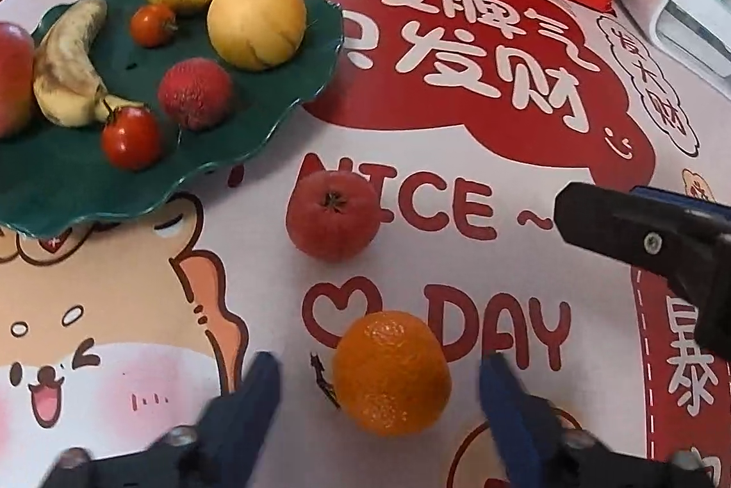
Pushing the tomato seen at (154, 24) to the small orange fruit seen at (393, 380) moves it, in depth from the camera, closer
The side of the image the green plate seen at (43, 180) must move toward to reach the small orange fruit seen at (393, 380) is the right.
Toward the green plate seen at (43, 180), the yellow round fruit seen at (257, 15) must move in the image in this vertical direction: down.
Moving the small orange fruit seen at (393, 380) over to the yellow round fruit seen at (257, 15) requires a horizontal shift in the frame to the left.
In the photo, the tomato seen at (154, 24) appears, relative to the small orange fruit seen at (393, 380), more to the left.
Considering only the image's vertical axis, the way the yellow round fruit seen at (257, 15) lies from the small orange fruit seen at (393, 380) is up.
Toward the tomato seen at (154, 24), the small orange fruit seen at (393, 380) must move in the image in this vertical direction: up.
